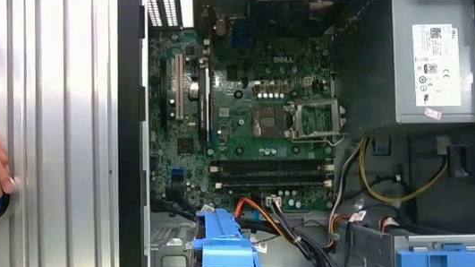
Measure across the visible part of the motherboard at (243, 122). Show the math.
True size ≈ 20.2 cm
Edges: (241, 196), (246, 44)
Size in the image = √((246 − 241)² + (196 − 44)²) = 152 px
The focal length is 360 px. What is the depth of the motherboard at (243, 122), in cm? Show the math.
Depth = focal length × true size ÷ size in the image = 360 × 20.2 ÷ 152 = 47.8 cm
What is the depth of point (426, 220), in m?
0.43
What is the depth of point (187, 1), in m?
0.40
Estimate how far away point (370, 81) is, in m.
0.38
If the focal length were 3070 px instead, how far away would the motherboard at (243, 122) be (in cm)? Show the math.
Depth = focal length × true size ÷ size in the image = 3070 × 20.2 ÷ 152 = 408.0 cm
